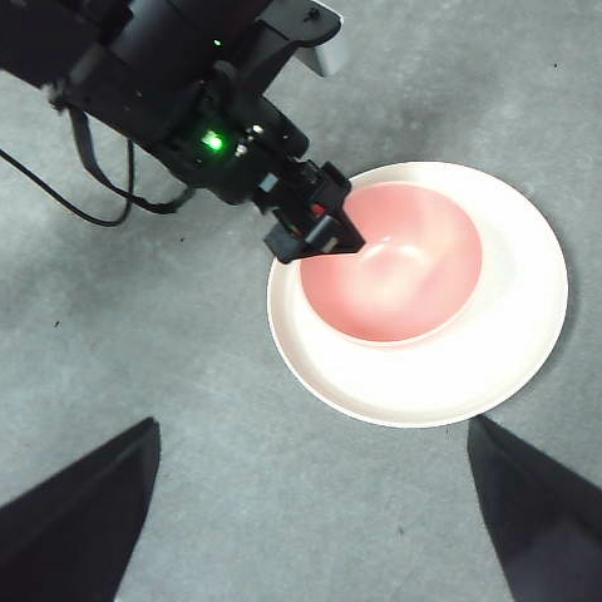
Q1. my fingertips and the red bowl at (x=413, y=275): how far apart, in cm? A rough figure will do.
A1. 31

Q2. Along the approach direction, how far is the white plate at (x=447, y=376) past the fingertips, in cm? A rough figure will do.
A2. 23

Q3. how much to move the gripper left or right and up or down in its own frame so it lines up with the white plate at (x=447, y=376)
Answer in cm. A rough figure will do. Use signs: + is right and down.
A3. [+9, +11]

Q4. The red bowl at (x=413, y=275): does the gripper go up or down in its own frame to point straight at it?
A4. down

